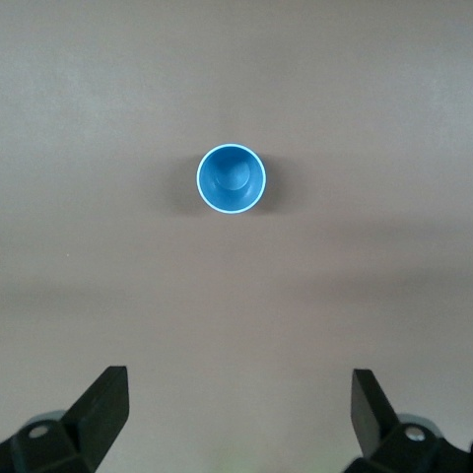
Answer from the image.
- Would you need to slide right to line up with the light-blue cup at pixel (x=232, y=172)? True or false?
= false
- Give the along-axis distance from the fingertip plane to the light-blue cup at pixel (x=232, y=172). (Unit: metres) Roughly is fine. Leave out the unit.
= 0.39
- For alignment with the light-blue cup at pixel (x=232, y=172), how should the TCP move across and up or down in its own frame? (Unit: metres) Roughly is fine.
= left 0.04 and up 0.11
